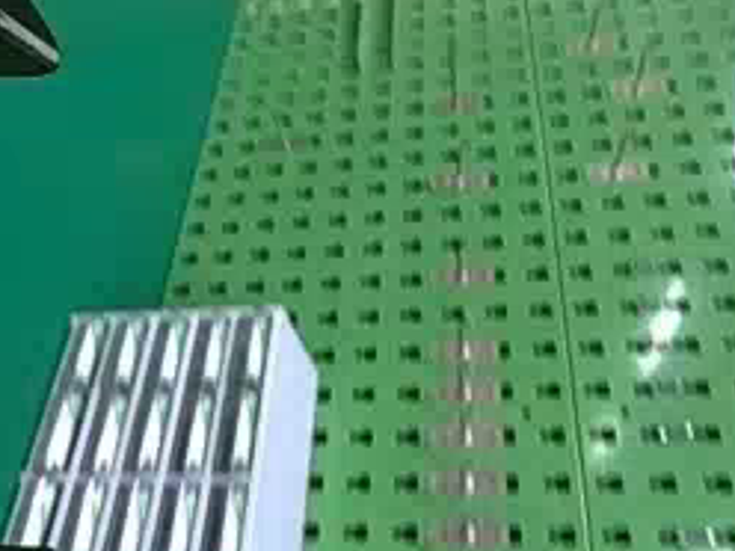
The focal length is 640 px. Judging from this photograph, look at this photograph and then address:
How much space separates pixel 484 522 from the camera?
0.607 m

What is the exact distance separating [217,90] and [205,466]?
2.290ft

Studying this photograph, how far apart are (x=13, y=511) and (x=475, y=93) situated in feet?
2.534

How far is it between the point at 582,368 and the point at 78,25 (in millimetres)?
647

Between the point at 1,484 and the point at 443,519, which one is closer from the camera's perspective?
the point at 1,484

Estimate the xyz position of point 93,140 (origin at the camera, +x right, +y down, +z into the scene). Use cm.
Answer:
(-29.6, -14.5, 69.8)

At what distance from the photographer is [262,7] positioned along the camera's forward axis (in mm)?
1158

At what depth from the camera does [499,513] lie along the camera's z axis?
610 mm

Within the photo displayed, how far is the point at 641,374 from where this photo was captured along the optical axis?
0.665m

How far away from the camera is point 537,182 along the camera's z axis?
83.1 centimetres

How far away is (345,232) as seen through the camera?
0.837 m

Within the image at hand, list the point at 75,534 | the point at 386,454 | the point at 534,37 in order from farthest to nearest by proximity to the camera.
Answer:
the point at 534,37 → the point at 386,454 → the point at 75,534

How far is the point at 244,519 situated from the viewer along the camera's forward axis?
0.498 m

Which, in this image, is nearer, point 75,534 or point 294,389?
point 75,534

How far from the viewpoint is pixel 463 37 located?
101.9 cm

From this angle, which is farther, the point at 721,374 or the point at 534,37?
the point at 534,37

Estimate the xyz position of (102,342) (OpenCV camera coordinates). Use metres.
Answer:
(-0.254, 0.064, 0.609)

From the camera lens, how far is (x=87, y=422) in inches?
22.19

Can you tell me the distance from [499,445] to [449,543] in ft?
0.363

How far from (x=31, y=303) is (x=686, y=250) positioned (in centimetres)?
69.7

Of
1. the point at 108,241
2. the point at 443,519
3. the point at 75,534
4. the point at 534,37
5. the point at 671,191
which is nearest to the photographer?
the point at 75,534

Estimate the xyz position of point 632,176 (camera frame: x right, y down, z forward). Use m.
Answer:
(0.334, -0.124, 0.812)

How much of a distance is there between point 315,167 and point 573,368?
0.451m
